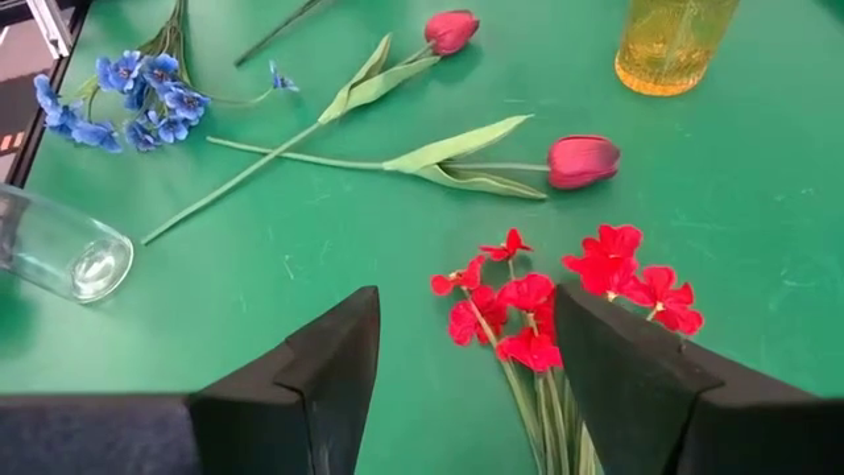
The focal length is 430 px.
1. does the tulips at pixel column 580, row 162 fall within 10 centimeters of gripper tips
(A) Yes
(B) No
B
